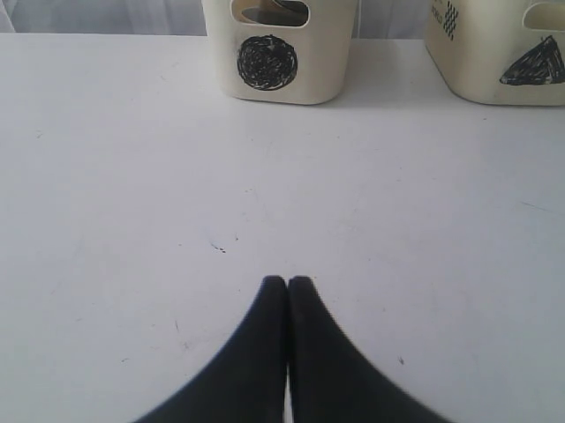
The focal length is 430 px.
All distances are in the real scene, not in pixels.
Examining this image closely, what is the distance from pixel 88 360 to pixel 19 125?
31.5 centimetres

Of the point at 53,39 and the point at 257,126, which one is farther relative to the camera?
the point at 53,39

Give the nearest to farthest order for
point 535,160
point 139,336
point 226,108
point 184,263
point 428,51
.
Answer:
point 139,336 < point 184,263 < point 535,160 < point 226,108 < point 428,51

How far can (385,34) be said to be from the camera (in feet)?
2.292

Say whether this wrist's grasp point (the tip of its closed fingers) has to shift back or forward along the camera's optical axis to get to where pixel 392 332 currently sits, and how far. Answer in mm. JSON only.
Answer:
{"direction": "forward", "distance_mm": 154}

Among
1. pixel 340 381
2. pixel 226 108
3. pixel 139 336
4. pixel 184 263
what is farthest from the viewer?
pixel 226 108

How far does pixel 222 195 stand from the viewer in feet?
1.241

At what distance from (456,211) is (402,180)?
0.056m

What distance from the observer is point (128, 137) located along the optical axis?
450 millimetres

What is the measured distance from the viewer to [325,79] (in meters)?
0.484

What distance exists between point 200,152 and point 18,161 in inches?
6.60

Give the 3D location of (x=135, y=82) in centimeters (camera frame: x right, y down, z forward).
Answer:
(-18.2, -13.8, 54.8)

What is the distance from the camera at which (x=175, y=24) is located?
73.0 cm

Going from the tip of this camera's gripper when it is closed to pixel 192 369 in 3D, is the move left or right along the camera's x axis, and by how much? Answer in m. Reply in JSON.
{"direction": "left", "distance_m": 0.052}

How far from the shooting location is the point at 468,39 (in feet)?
1.572

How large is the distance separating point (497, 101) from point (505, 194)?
5.91 inches

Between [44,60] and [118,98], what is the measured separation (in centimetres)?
16.8

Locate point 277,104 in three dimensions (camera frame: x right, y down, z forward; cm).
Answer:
(-0.4, -10.3, 51.0)

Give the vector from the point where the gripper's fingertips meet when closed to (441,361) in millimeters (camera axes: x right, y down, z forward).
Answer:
(93, 69, 139)

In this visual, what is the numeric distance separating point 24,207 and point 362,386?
1.208 feet

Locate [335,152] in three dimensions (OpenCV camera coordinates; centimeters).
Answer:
(5.5, -3.9, 43.5)

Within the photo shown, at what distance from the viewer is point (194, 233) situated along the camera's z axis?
1.115ft

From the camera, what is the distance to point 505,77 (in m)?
0.466

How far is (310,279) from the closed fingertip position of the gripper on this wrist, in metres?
0.189

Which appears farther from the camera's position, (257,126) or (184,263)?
(257,126)

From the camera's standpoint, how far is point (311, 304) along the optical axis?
0.099 m

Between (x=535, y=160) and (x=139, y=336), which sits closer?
(x=139, y=336)
